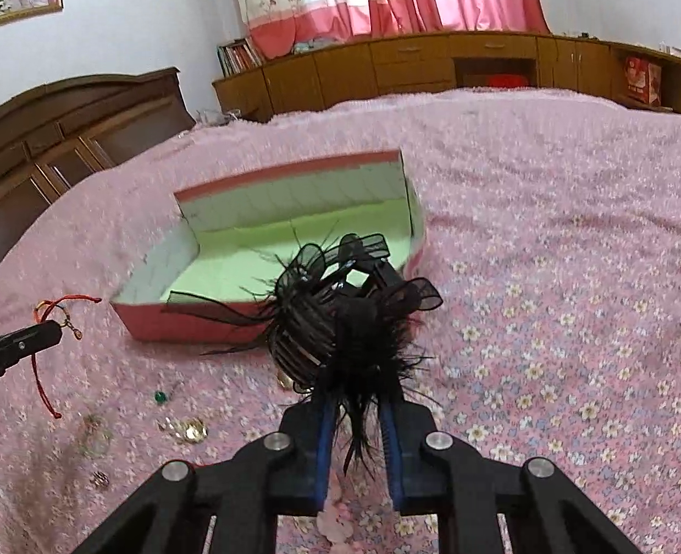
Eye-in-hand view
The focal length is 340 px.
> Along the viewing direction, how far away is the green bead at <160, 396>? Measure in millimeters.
Approximately 237 millimeters
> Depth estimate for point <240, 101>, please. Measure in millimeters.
Approximately 2122 millimeters
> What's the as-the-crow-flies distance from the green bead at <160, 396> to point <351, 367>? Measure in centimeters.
Approximately 20.9 centimeters
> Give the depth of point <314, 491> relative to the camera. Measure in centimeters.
Approximately 6.1 centimeters
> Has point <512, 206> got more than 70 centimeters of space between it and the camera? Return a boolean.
False
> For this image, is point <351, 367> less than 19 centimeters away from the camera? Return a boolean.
True
